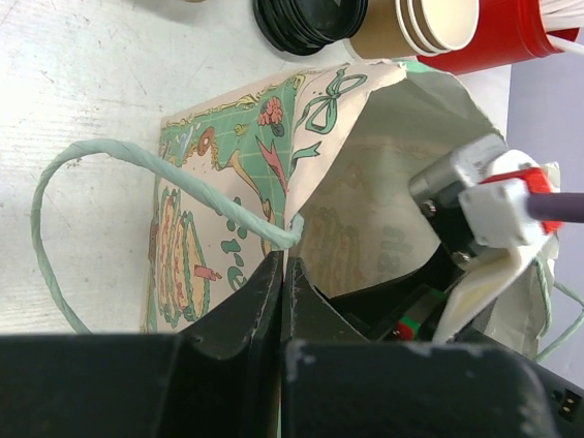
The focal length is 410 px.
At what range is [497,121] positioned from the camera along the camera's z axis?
2.136ft

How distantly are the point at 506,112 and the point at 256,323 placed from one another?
2.347 ft

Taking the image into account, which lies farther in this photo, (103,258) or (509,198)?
(103,258)

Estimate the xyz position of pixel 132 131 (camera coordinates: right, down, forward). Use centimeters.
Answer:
(-13.0, -7.1, 33.2)

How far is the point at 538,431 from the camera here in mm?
30

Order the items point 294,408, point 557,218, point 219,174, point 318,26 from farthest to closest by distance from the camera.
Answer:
point 318,26 → point 219,174 → point 557,218 → point 294,408

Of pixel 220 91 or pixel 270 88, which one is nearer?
pixel 270 88

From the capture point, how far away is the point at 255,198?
6.43 inches

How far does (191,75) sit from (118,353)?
35.7 cm

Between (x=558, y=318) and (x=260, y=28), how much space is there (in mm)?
624

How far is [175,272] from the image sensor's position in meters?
0.254

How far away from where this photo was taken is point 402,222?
27.1 centimetres

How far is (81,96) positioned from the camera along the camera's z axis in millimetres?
308

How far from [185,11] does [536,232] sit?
338 mm

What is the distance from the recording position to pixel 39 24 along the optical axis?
288mm

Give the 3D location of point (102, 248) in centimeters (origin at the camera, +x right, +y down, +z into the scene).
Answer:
(-15.2, 2.4, 32.7)

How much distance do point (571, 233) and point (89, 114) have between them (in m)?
0.677

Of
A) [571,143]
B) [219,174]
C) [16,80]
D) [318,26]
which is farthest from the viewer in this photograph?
[571,143]

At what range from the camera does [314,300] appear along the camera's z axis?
9.8cm

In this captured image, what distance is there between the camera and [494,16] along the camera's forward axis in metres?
0.427

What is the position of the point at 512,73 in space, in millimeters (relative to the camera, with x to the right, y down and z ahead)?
(385, -254, 695)

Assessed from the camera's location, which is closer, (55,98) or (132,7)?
(55,98)

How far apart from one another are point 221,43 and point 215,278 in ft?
0.826
